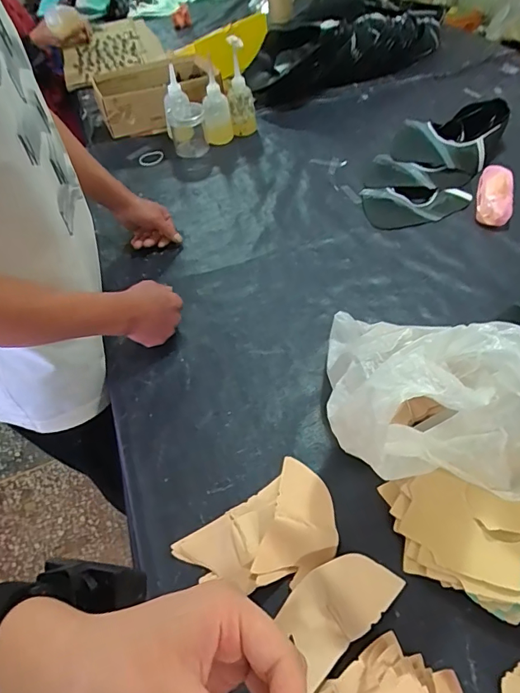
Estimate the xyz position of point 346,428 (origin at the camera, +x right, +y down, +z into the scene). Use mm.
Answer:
(85, 81, 436)

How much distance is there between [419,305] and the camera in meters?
0.676

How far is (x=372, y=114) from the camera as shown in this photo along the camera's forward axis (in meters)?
1.088

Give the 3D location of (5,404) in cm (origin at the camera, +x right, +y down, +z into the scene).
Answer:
(-34.5, 7.9, 60.3)

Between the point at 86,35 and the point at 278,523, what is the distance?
5.810 feet

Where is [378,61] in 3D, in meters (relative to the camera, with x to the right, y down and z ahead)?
(0.312, -0.747, 1.166)

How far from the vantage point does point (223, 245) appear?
79.3 cm

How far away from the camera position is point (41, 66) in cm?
136.8

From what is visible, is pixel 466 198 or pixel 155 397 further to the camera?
pixel 466 198

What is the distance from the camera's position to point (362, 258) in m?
0.752

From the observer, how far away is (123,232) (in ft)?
2.685

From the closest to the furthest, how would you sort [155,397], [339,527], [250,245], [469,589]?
[469,589] → [339,527] → [155,397] → [250,245]

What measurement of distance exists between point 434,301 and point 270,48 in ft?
2.820

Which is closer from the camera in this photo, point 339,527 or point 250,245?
point 339,527

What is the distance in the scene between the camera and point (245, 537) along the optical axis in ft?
1.480

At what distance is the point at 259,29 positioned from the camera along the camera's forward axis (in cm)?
124.7

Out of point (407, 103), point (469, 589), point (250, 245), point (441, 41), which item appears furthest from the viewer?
point (441, 41)

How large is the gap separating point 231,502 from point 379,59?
1.188 m

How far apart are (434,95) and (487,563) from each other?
109.7cm

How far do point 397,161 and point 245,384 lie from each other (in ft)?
1.891

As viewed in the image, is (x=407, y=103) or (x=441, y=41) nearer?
(x=407, y=103)

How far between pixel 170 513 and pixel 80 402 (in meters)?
0.231

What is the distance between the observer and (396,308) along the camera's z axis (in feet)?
2.217
